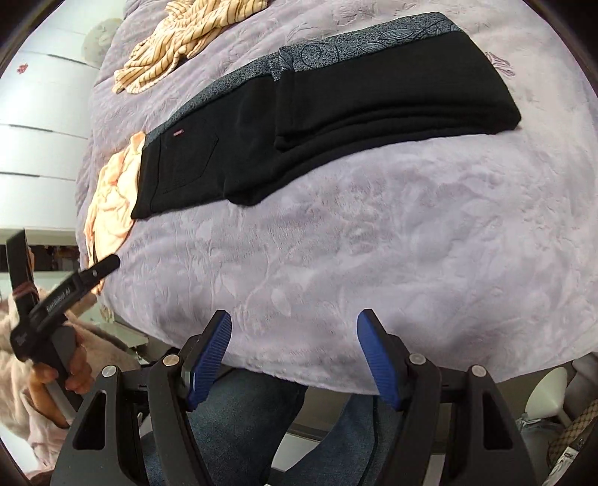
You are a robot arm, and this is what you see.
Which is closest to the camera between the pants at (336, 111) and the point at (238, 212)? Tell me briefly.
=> The pants at (336, 111) is nearer.
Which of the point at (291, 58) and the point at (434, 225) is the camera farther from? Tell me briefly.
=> The point at (291, 58) is further.
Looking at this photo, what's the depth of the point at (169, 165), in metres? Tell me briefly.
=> 0.316 m, roughly.
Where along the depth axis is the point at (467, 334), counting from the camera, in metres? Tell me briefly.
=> 0.125 m.
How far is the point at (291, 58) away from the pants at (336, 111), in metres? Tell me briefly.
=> Looks like 0.107 m.
